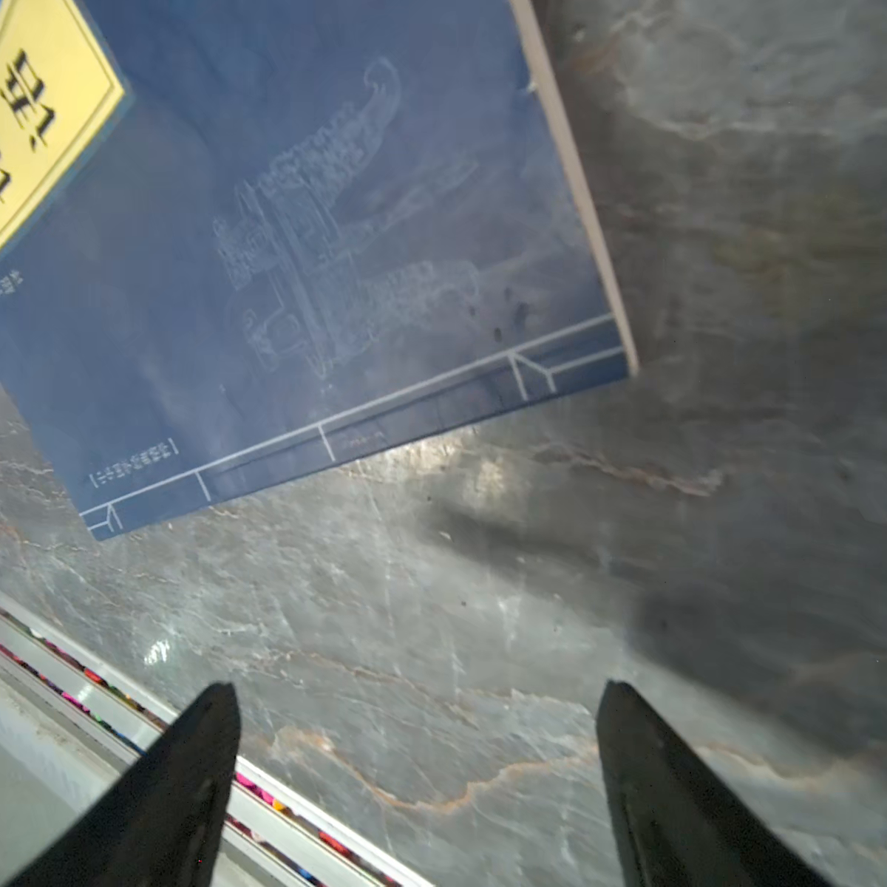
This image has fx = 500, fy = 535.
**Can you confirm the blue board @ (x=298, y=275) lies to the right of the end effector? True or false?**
False.

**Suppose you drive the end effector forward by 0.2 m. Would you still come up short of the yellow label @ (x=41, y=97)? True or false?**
False.

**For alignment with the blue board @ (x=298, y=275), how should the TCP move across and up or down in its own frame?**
0.023 m left and 0.067 m up.

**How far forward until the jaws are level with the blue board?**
0.045 m.

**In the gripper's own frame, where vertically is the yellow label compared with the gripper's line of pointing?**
0.100 m up.

